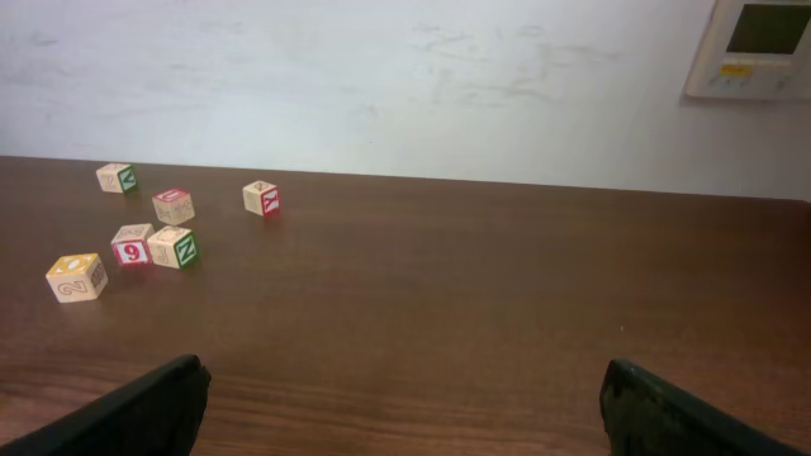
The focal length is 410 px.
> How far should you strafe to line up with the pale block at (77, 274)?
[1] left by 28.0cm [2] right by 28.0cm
1
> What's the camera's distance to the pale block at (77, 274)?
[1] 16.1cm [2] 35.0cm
2
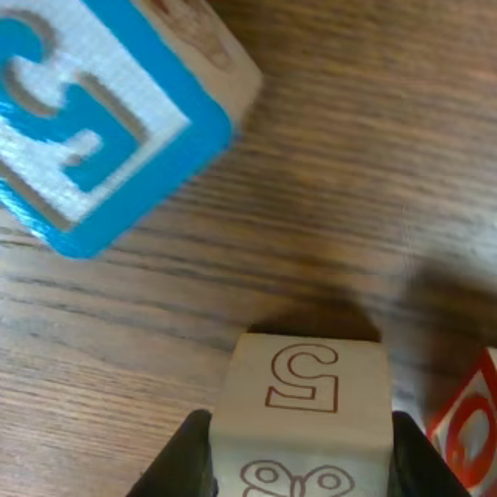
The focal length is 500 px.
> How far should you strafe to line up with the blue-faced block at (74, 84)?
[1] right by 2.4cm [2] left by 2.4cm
2
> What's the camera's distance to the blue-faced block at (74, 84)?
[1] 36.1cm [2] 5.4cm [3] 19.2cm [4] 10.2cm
2
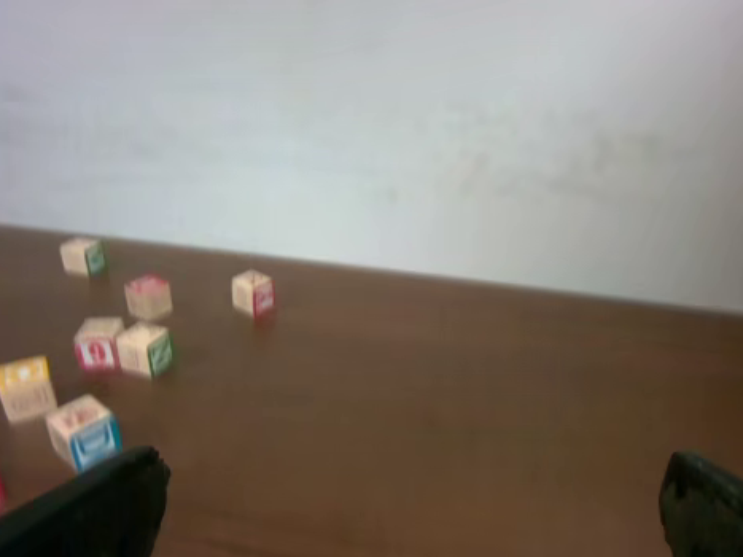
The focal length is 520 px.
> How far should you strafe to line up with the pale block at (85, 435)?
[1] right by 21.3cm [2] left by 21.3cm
2
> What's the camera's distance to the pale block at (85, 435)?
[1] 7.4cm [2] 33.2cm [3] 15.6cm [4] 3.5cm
2
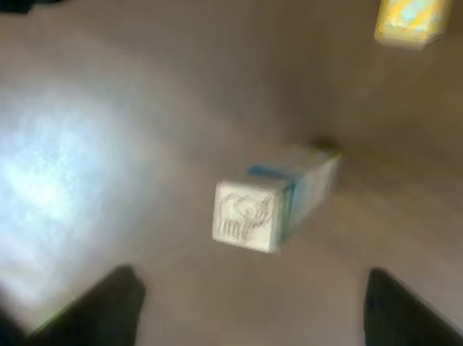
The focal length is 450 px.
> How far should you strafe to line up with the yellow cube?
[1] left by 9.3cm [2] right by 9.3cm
2
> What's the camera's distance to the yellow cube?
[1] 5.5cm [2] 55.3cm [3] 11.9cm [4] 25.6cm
4
